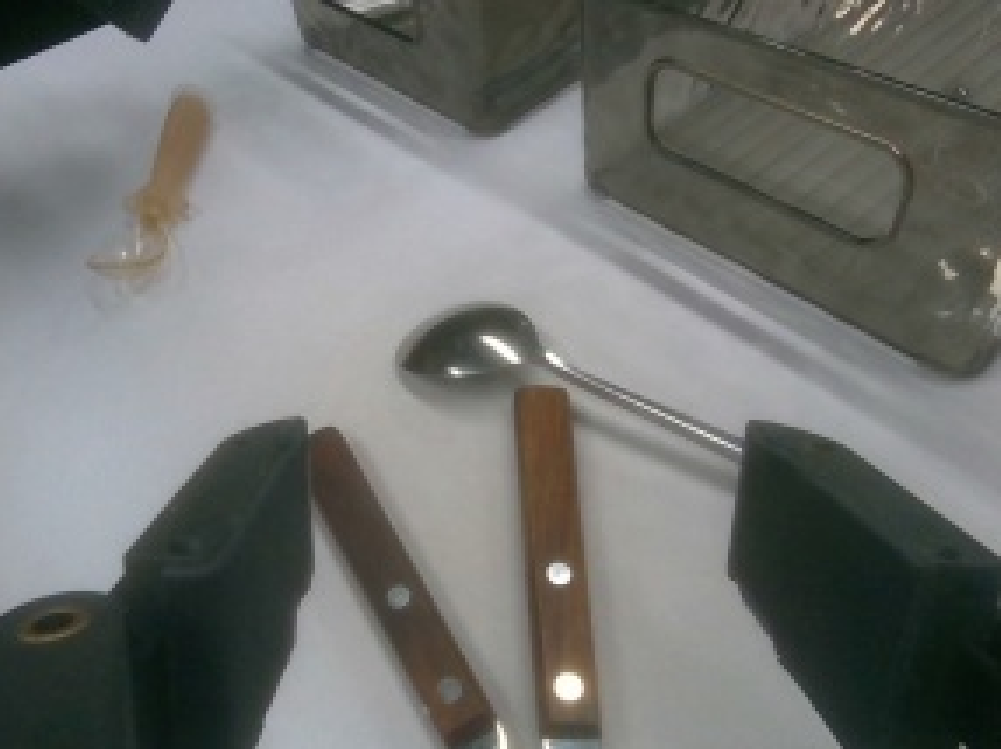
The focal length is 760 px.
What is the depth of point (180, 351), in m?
0.268
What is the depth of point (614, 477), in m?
0.211
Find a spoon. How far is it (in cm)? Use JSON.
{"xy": [131, 257], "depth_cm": 30.5}
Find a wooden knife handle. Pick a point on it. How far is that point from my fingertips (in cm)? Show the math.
Where the fingertips would meet: pixel (514, 465), depth ≈ 11.2 cm
Wooden knife handle: pixel (446, 687), depth ≈ 17.2 cm
Forward = object depth - fingertip depth = 17.2 - 11.2 = 6.0 cm
Right of the fingertips ≈ -1.1 cm
Down from the fingertips ≈ 5.4 cm
Distance = √(forward² + right² + down²) = √(6.0² + (-1.1)² + 5.4²) = 8.1 cm
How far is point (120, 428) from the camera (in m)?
0.250
